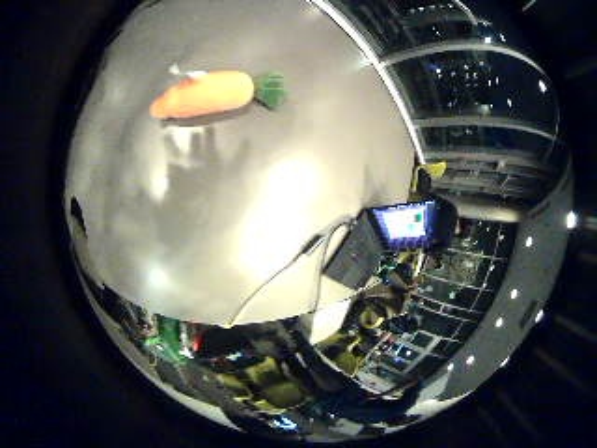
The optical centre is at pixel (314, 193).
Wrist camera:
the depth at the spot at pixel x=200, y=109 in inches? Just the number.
5.4
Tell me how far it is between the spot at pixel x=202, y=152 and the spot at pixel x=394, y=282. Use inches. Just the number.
61.4
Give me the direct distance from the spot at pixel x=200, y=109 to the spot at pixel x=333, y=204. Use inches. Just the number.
13.7
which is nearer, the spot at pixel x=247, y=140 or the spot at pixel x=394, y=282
spot at pixel x=247, y=140
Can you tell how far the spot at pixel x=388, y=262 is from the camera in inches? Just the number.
24.6
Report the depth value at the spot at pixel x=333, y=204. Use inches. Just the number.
14.8
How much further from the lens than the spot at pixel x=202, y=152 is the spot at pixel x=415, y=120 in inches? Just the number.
70.2
